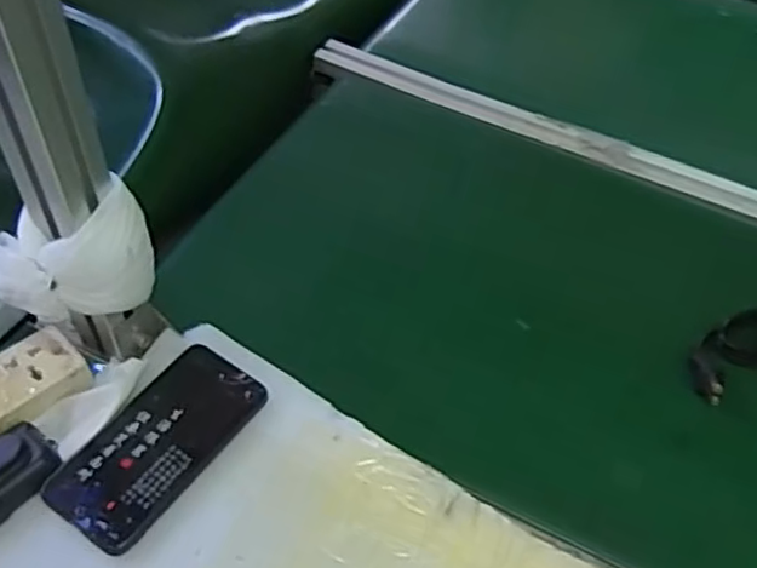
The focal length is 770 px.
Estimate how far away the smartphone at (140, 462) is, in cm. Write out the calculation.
Opposite edges: (229, 361), (74, 527)
Physical size across the line of sight ≈ 15.9 cm
Size in pixels = √((229 - 74)² + (527 - 361)²) = 227 px
Distance = focal length · physical size / size in pixels = 770 · 15.9 / 227 = 53.9 cm
